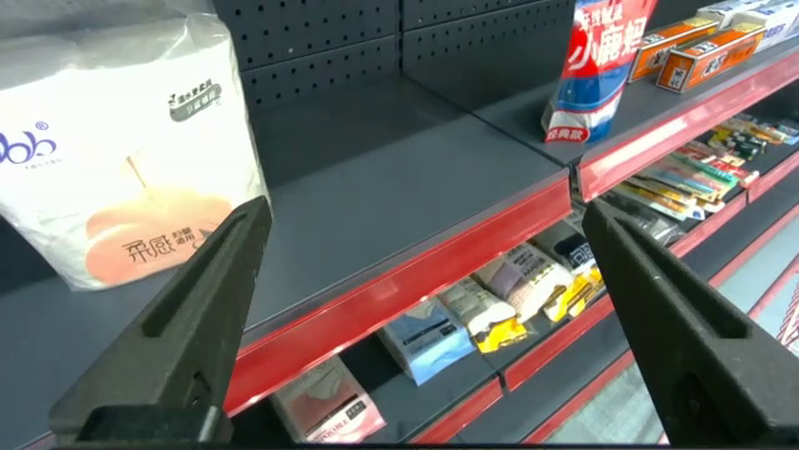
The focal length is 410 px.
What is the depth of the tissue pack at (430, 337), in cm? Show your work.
True size ≈ 12.6 cm
Edge pixels: (396, 359), (457, 320)
Size in the image = √((457 - 396)² + (359 - 320)²) = 72 px
Depth = focal length × true size / size in the image = 410 × 12.6 / 72 = 71.8 cm
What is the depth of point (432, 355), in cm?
67.6
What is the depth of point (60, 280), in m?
0.33
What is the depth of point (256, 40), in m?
0.48
